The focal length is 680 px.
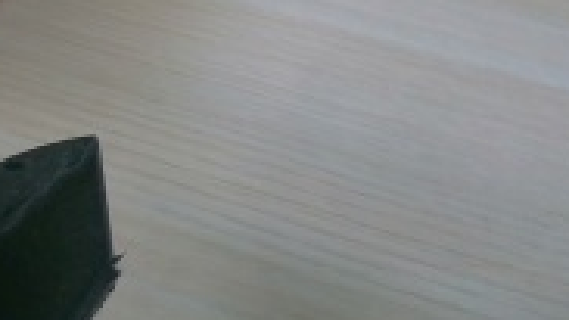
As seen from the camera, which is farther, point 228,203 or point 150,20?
point 150,20

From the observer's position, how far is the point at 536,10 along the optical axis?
14.4 cm

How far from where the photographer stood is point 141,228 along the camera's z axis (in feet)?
0.442

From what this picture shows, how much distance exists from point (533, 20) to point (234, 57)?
2.62 inches

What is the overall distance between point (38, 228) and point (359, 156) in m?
0.074

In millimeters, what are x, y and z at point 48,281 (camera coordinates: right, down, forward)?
(-24, 12, 75)

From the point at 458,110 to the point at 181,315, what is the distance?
0.067m

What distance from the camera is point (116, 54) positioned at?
153 millimetres

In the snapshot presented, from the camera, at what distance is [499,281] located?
0.120 meters

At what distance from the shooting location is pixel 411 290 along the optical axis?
0.400 feet

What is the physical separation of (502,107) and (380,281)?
0.044m

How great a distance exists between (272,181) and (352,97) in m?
0.025

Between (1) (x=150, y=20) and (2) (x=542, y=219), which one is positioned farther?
(1) (x=150, y=20)

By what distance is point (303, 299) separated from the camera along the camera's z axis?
0.408 feet

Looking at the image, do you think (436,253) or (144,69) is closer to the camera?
(436,253)

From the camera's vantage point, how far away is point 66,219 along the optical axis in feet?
0.254

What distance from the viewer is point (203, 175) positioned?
0.137 meters

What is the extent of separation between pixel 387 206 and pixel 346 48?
0.038 metres

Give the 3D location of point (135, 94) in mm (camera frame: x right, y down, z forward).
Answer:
(-31, -14, 148)

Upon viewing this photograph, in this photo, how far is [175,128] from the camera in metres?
0.143

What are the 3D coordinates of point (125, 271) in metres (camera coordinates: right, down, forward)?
(-0.029, 0.020, 0.131)
